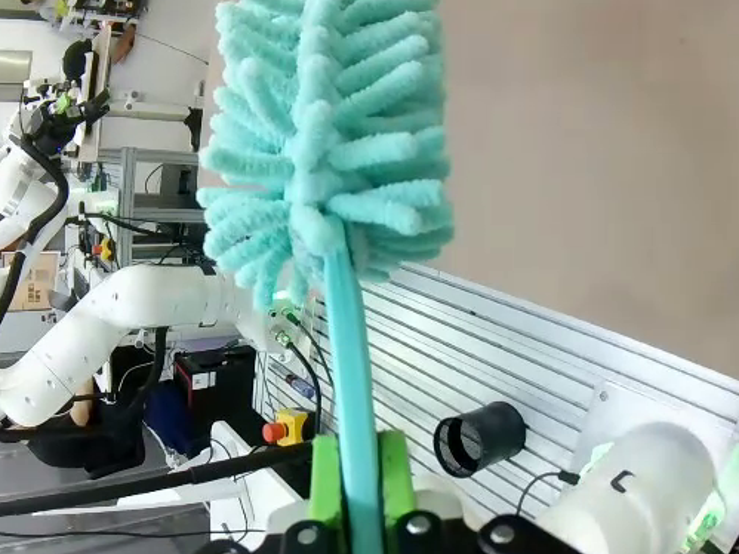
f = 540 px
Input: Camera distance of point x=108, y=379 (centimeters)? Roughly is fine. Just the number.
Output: 222
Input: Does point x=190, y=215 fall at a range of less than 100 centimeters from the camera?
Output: No.
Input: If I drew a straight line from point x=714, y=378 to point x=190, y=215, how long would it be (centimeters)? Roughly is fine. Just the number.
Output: 228
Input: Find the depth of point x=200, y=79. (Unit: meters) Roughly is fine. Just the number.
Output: 3.26
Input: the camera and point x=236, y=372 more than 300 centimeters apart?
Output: No.
